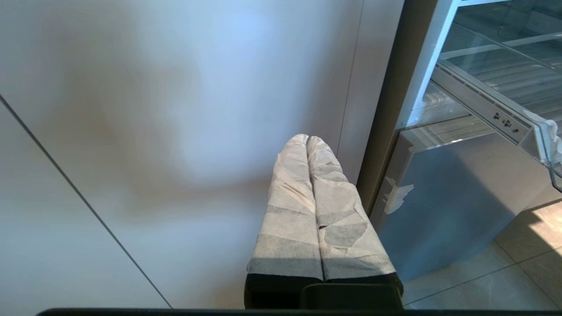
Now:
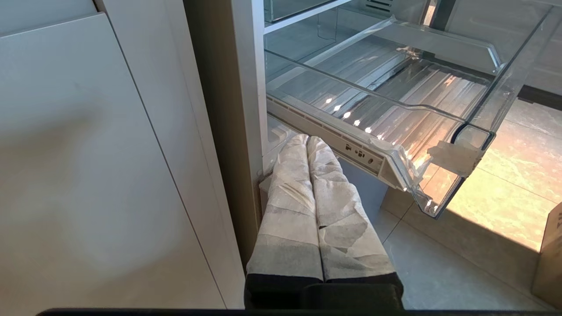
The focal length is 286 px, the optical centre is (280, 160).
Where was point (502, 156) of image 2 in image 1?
out of view
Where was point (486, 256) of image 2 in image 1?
[552, 276]
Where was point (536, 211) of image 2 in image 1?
out of view
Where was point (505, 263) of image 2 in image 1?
out of view
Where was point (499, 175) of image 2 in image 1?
out of view
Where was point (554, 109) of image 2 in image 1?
out of view
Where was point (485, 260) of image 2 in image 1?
[550, 279]
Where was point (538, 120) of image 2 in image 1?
out of view
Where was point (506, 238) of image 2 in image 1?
out of view
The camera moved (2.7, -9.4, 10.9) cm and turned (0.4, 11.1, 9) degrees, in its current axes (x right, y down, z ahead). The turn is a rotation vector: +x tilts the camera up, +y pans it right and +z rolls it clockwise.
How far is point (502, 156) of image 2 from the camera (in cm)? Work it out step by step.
Same point in image 1: out of view, so can't triangulate
Depth by eye ≈ 156.5 cm
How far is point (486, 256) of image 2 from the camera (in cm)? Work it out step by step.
Same point in image 1: (552, 276)
Lens distortion: small
Without the rotation = (552, 276) rotated by (-0.4, -11.1, -9) degrees = (474, 227)
Parallax in y = 227 - 256 = -29 px
Pixels from centre = 227 - 160 = 67 px
Depth = (focal length × move down - pixels from centre × move ahead) / parallax = (286 × (-9.4) - 67 × 10.9) / (-29) = (-2688.4 - 730.3) / (-29) = -3418.7 / (-29) = 117.9 cm
